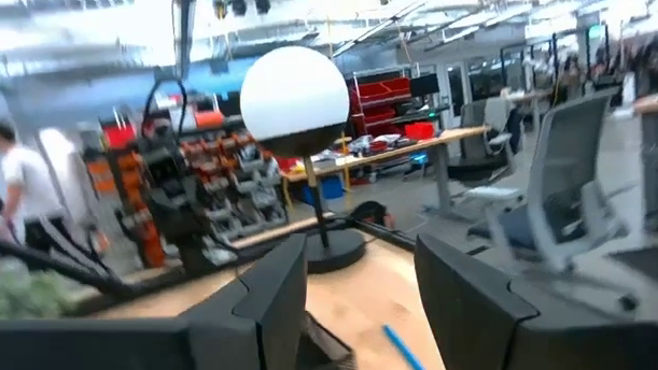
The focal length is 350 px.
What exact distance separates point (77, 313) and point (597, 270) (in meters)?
2.34

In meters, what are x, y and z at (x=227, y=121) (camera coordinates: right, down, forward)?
(-0.669, -0.422, 2.282)

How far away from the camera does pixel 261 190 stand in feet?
7.71

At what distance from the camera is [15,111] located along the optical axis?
417.0 cm

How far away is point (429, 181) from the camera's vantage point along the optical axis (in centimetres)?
474.6

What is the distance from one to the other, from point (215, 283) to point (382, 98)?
15.970 ft

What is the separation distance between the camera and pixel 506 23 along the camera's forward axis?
5.29m

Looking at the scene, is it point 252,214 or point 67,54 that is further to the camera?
point 67,54

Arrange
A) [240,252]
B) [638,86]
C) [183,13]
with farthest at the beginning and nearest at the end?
[638,86] → [183,13] → [240,252]

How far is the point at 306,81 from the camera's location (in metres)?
0.58

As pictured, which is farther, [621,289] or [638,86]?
[638,86]

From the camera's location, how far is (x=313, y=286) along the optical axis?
579 mm

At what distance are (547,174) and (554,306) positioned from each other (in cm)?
157.6

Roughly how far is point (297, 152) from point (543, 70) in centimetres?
602.0

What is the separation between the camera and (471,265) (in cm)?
8.1

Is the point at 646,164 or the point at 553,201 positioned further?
the point at 646,164

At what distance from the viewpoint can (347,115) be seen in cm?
63.0

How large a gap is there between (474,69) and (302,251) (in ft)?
19.86

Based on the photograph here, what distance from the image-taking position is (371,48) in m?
5.35

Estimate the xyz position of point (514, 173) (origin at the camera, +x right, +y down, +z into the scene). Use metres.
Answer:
(1.802, -0.110, 3.376)

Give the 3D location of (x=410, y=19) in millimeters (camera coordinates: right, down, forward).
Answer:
(1246, -2520, 5292)

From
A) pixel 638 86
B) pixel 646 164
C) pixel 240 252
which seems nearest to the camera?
pixel 240 252

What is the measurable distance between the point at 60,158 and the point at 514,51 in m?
6.59
